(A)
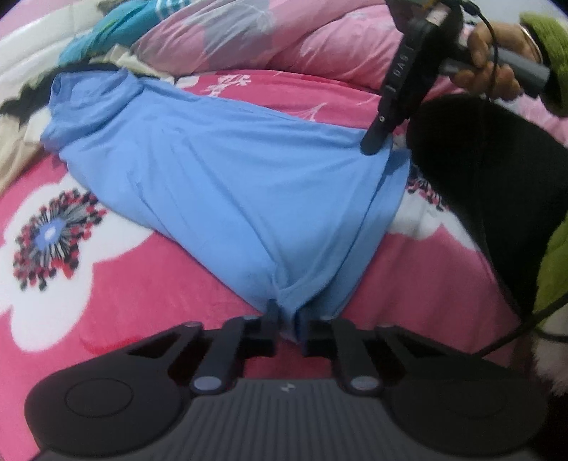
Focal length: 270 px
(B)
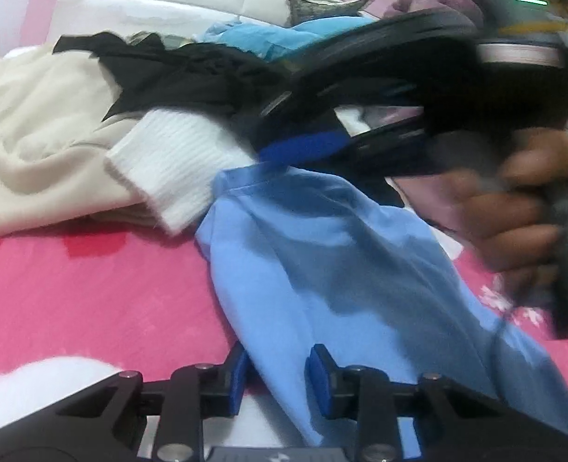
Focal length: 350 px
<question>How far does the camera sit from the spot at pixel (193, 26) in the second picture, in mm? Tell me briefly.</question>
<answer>About 896 mm from the camera.</answer>
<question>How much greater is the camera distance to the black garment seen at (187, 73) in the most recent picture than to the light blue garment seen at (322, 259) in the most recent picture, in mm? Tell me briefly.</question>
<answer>76 mm.</answer>
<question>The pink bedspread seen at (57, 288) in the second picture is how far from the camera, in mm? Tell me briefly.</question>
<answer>Roughly 151 mm from the viewpoint.</answer>
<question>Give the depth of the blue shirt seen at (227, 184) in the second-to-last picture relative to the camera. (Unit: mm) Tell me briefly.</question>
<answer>Roughly 216 mm from the viewpoint.</answer>
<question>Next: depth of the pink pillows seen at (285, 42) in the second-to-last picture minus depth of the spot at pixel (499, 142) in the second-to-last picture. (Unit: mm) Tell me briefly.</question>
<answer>Just about 226 mm.</answer>
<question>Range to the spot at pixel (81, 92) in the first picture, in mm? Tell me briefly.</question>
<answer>The depth is 300 mm.</answer>
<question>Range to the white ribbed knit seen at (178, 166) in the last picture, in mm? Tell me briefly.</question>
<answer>Close to 211 mm.</answer>
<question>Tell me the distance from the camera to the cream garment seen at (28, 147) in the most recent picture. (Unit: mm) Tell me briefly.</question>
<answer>The depth is 204 mm.</answer>
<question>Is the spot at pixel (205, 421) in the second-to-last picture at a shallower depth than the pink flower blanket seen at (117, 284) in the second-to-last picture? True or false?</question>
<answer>True</answer>
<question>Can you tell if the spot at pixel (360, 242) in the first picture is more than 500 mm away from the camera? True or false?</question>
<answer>False</answer>
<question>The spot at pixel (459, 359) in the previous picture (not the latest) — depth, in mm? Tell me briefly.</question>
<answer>Its depth is about 56 mm.</answer>
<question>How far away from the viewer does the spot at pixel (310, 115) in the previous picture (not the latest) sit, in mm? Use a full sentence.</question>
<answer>The spot at pixel (310, 115) in the previous picture (not the latest) sits about 316 mm away.</answer>
